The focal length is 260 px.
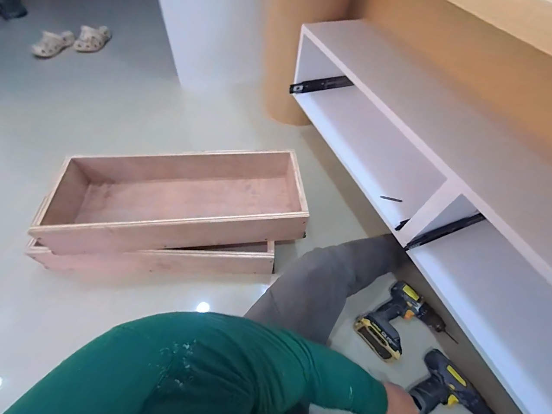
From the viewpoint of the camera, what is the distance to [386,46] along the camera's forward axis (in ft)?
2.648

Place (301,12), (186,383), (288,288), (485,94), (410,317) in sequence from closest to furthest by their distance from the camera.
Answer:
1. (186,383)
2. (288,288)
3. (485,94)
4. (410,317)
5. (301,12)

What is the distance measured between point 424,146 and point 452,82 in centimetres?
28.7

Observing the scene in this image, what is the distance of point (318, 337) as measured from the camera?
1.797 feet

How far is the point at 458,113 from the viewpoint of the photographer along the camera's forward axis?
0.704 meters

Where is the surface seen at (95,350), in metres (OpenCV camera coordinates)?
(-0.141, 0.112, 0.199)

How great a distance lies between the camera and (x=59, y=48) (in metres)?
1.361

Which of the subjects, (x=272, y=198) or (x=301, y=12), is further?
(x=301, y=12)

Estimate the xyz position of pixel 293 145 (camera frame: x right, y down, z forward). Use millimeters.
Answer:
(80, -287, 1198)

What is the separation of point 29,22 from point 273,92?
1700 mm

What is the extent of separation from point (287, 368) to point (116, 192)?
710 millimetres

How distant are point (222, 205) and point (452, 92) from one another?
732 millimetres

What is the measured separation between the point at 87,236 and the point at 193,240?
0.247 meters

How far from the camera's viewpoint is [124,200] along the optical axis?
760 millimetres

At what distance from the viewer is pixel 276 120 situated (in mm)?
1204

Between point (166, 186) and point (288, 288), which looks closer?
point (288, 288)

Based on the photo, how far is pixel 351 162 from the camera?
33.52 inches

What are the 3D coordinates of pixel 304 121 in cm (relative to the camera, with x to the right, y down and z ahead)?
(12.5, -38.5, 114.8)

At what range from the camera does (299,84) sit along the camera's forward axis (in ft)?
3.232

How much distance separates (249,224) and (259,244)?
80mm

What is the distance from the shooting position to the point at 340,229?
867 mm

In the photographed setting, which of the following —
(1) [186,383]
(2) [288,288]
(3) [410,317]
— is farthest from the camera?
(3) [410,317]

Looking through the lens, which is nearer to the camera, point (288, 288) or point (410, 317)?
point (288, 288)
